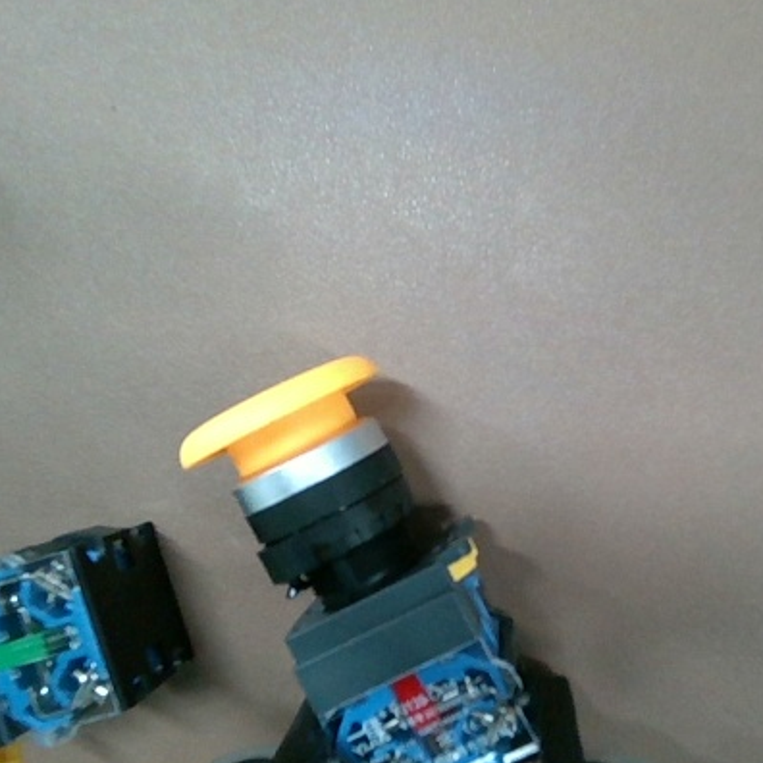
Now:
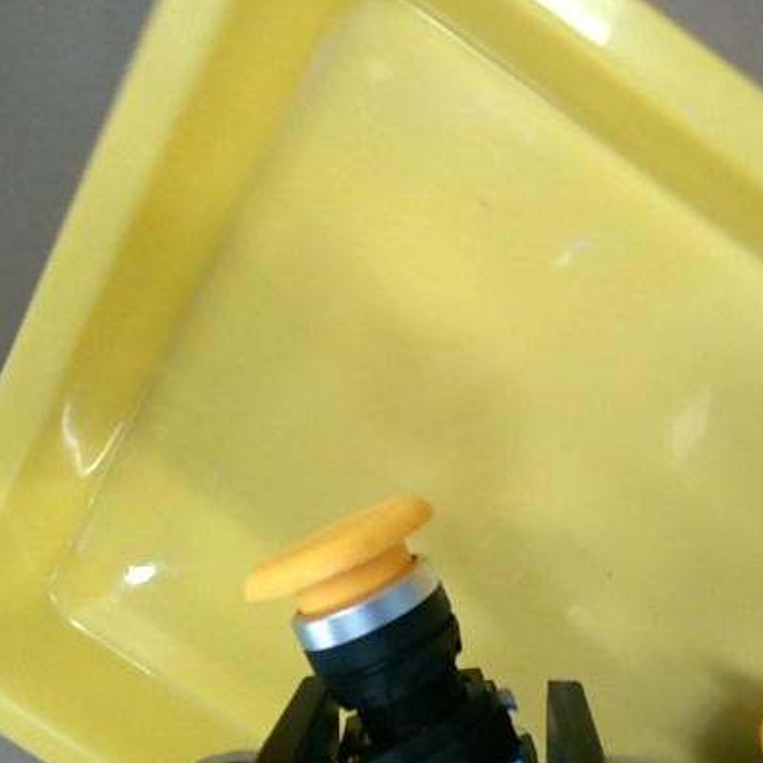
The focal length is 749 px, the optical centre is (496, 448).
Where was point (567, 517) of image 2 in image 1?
out of view
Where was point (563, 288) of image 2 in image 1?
out of view
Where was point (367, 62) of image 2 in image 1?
out of view
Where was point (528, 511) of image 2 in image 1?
out of view
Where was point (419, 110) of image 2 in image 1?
out of view
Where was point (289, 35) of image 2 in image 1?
out of view
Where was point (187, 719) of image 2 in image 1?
out of view
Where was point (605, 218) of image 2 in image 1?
out of view
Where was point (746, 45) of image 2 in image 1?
out of view
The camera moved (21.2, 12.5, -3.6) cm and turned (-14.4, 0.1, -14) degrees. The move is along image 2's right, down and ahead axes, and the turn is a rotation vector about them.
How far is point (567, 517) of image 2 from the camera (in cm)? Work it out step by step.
Same point in image 1: out of view, so can't triangulate
Depth: about 21.2 cm
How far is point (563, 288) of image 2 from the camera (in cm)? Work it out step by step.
Same point in image 1: out of view, so can't triangulate
Depth: about 19.2 cm
